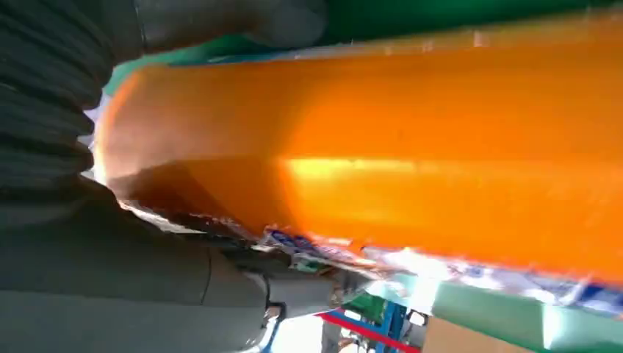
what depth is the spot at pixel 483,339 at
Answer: It's 67.5 centimeters away.
